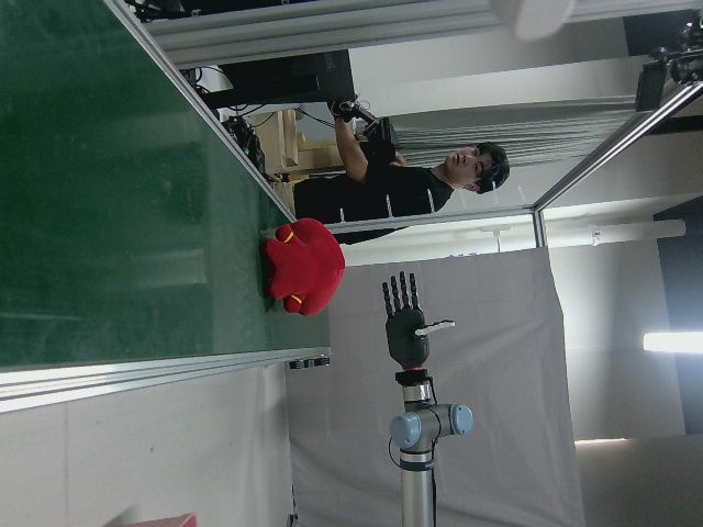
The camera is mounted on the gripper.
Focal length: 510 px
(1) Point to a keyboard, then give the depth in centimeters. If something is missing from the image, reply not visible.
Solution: not visible
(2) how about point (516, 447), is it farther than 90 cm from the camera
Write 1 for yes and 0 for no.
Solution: 1
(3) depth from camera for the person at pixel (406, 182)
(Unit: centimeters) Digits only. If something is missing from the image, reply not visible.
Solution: 194.0
